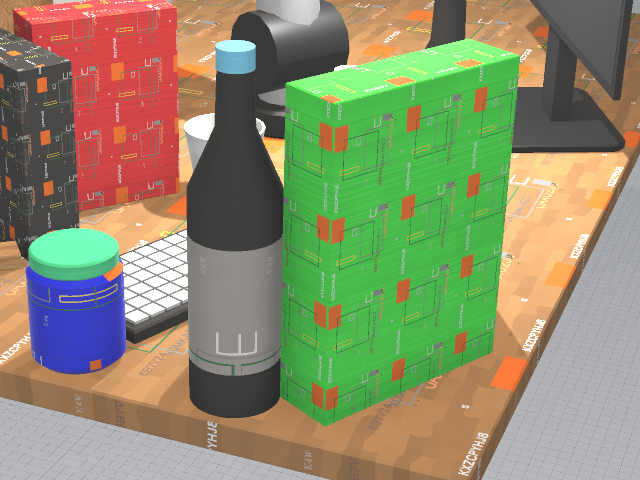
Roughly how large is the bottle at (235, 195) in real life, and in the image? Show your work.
Physical span: about 30.5 cm
Endpoints: (235, 40), (235, 417)
Span in the image = 417 - 40 = 377 px
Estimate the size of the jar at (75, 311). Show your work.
Physical span: about 12.4 cm
Endpoints: (73, 228), (78, 373)
Span in the image = sqrt((78 - 73)^2 + (373 - 228)^2) = 145 px
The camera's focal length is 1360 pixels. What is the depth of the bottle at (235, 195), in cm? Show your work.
Distance = focal length * physical span / span in the image = 1360 * 30.5 / 377 = 110.0 cm
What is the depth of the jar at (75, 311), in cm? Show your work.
Distance = focal length * physical span / span in the image = 1360 * 12.4 / 145 = 116.3 cm
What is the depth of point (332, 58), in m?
1.675
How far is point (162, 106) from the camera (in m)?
1.465
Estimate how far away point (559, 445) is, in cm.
256.5
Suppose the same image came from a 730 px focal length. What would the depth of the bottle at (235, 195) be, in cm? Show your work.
Distance = focal length * physical span / span in the image = 730 * 30.5 / 377 = 59.1 cm
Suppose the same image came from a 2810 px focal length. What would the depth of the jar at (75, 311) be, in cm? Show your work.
Distance = focal length * physical span / span in the image = 2810 * 12.4 / 145 = 240.3 cm
